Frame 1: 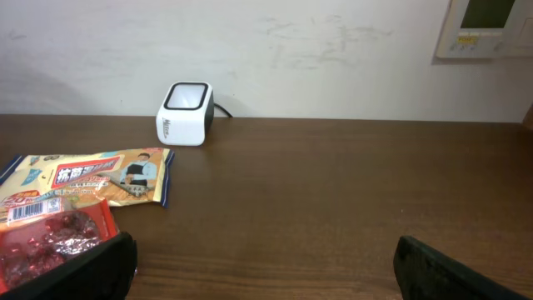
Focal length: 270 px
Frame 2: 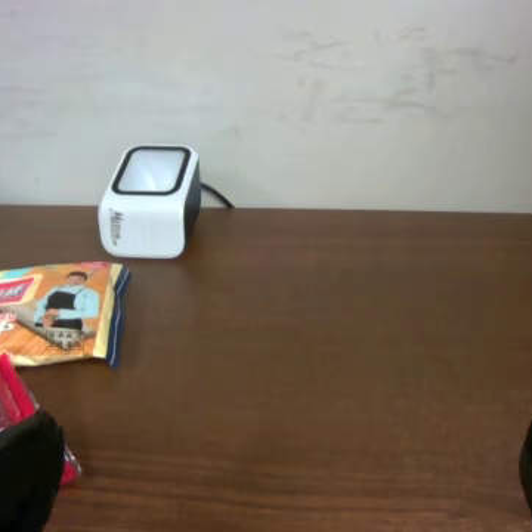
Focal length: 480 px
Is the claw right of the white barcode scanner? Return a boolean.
True
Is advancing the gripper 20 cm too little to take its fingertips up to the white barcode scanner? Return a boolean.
True
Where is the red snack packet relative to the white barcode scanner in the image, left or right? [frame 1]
Left.
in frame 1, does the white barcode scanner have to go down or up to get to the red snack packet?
Down.
